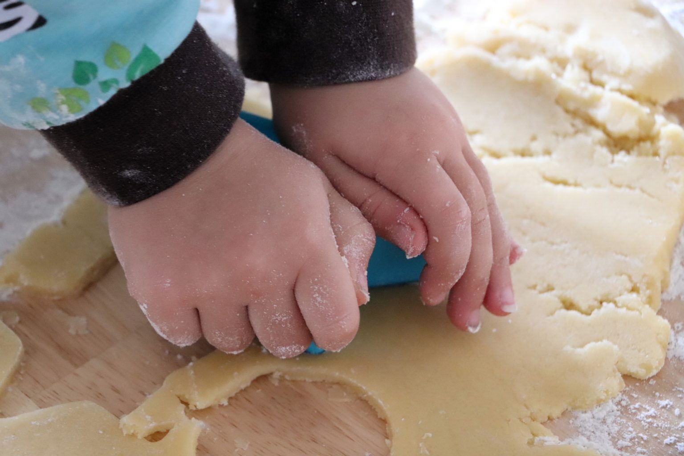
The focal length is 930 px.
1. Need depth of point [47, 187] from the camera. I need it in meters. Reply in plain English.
Its depth is about 0.340 m.
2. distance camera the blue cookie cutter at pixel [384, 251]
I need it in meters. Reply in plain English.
Maybe 0.295 m.
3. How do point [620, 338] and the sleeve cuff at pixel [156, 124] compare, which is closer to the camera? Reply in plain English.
Going with the sleeve cuff at pixel [156, 124].
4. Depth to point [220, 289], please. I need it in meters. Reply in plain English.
Somewhere near 0.257 m.
